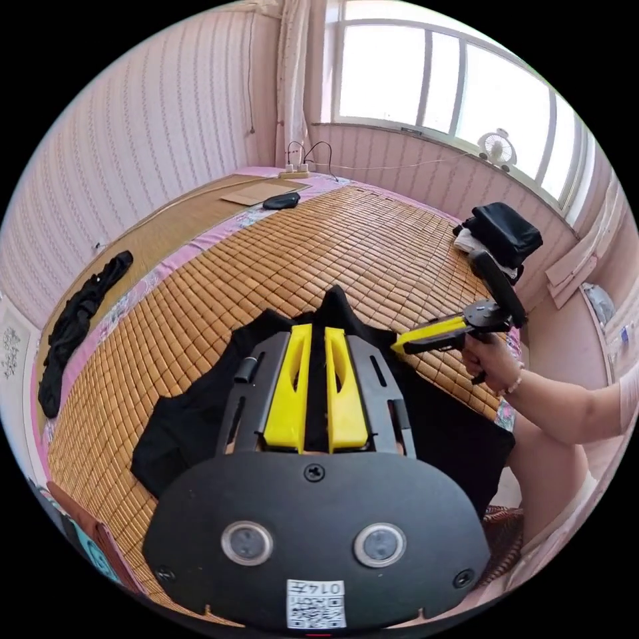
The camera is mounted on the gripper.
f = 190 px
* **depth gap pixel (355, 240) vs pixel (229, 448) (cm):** 50.5
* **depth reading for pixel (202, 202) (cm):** 86.0
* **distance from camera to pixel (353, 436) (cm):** 6.2
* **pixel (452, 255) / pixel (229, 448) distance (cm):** 76.9
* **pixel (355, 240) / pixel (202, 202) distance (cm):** 100.7
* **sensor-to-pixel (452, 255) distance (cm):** 55.0
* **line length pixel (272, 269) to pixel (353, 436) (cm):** 47.5
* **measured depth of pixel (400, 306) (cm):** 40.8
